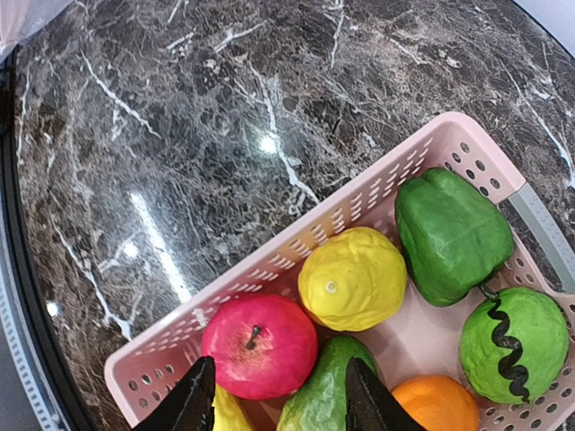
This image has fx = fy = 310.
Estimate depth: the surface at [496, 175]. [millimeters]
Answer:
153 millimeters.
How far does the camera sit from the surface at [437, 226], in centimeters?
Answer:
16.6 centimeters.
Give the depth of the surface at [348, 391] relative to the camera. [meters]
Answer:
0.088 meters.
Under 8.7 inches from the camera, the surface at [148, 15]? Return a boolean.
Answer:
False
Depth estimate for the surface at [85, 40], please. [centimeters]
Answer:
38.3 centimeters.
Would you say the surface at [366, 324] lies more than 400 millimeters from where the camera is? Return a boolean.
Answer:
False
